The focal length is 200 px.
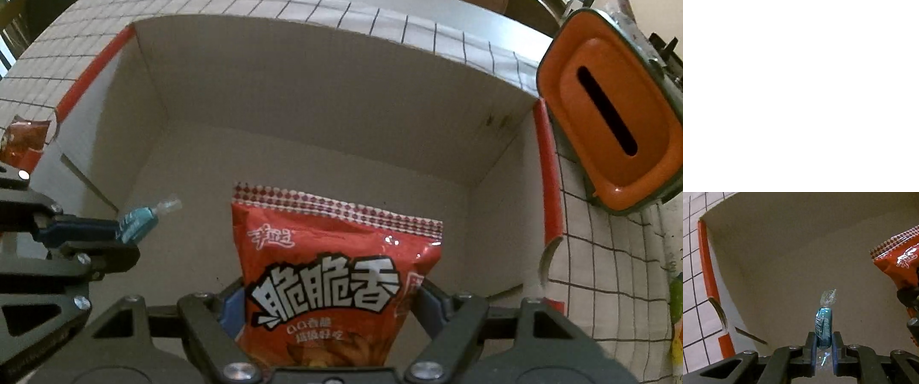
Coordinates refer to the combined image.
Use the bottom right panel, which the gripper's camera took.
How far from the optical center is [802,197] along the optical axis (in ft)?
0.65

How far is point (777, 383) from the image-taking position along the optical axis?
0.07 m

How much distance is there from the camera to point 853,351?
0.324 ft

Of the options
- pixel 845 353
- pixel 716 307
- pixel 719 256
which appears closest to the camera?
pixel 845 353

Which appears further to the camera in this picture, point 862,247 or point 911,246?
point 862,247

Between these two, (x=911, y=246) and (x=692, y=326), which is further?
(x=692, y=326)

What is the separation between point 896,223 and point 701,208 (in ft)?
1.11

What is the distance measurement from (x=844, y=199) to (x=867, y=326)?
0.15 metres

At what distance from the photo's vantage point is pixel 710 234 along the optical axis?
0.18 metres

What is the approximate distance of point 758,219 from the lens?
0.655 ft

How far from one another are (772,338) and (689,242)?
225 millimetres

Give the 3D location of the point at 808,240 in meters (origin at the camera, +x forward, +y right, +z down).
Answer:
(0.254, 0.009, -0.060)

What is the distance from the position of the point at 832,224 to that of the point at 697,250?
214mm

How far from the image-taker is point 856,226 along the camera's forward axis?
258 millimetres

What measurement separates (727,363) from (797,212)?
0.17 m

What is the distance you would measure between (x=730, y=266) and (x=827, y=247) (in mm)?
119

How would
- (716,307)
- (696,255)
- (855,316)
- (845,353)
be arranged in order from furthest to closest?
(696,255)
(855,316)
(716,307)
(845,353)

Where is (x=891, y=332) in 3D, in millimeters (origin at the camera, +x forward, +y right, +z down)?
(202, 97, 49)

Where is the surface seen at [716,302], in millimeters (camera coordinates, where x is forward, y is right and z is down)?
(134, -58, 10)

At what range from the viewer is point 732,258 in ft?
0.75

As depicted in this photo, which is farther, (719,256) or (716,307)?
(719,256)

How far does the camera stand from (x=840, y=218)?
0.790 ft

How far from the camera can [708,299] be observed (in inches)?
5.17
